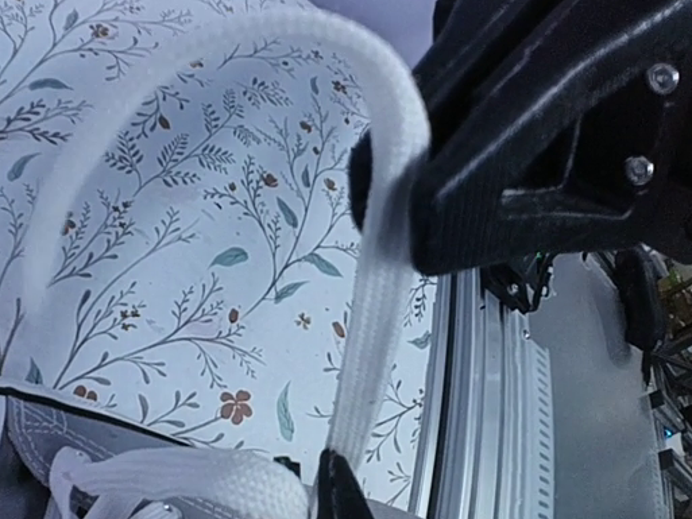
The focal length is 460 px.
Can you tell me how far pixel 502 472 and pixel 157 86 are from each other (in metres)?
0.369

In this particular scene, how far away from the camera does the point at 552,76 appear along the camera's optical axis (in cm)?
5.7

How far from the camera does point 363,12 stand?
53.1cm

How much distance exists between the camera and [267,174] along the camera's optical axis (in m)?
0.301

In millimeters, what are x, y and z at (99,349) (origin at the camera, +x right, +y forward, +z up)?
(-106, 178, -40)

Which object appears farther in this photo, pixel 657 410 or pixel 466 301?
pixel 657 410

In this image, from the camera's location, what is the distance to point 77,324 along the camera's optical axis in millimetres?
176

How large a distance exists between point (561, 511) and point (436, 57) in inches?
16.15

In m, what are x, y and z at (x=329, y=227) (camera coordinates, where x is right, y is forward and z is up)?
(-0.011, 0.316, 0.022)

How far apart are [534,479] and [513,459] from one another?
3.6 cm

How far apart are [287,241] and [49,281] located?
147 mm

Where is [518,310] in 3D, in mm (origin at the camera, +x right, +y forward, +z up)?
(171, 433, -51)

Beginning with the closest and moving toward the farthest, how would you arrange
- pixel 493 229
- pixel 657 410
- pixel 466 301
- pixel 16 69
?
1. pixel 493 229
2. pixel 16 69
3. pixel 466 301
4. pixel 657 410

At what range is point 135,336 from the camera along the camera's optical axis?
0.192 m

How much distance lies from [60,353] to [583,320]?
0.593m

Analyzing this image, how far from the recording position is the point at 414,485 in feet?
0.830

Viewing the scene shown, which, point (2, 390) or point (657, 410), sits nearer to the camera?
point (2, 390)

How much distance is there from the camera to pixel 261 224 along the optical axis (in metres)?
0.277

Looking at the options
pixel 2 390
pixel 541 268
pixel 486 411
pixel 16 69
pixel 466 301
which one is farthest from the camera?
pixel 541 268

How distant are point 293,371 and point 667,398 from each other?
0.745m

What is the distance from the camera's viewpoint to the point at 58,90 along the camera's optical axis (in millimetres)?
220

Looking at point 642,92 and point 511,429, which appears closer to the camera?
point 642,92

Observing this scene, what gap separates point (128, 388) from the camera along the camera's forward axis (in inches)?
7.03
